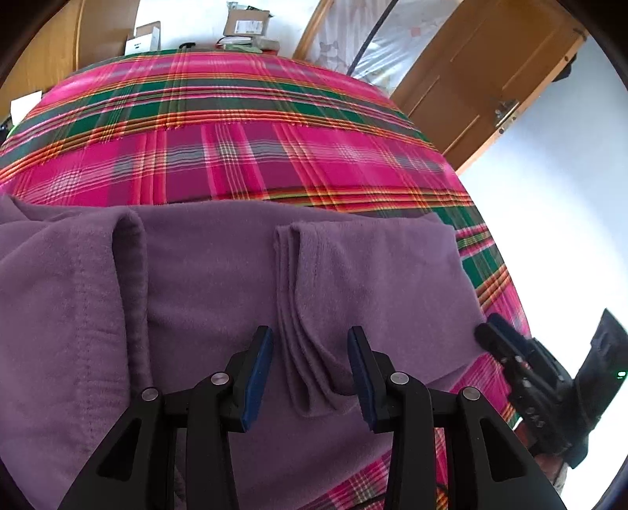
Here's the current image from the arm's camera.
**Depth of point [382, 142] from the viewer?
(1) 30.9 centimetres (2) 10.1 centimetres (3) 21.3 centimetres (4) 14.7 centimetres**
1

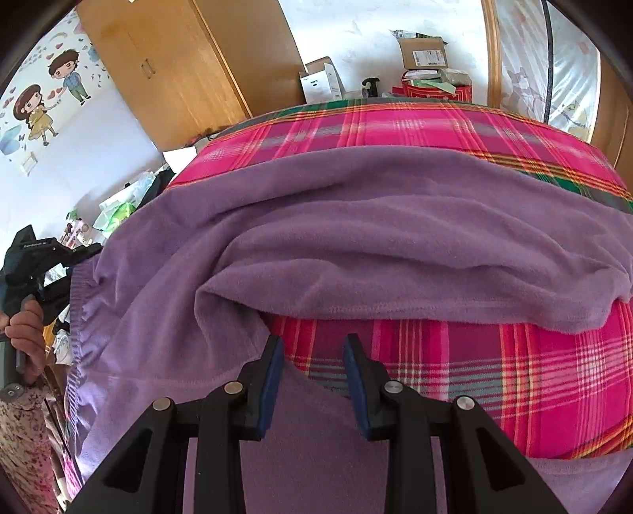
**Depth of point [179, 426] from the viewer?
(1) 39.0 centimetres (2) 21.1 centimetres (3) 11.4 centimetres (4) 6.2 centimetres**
4

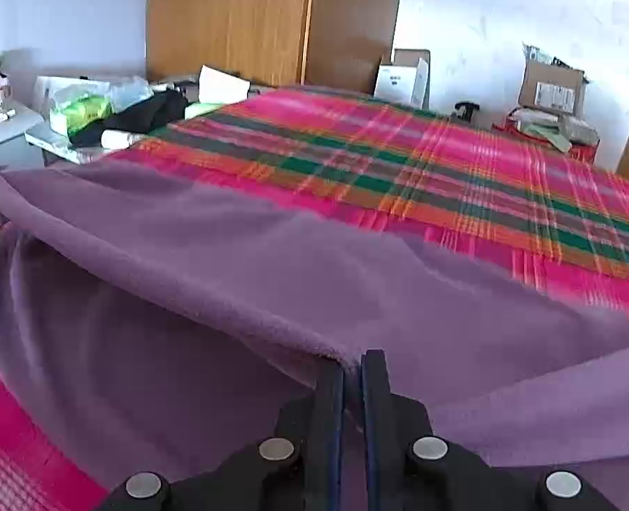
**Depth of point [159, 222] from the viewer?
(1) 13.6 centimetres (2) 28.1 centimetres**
2

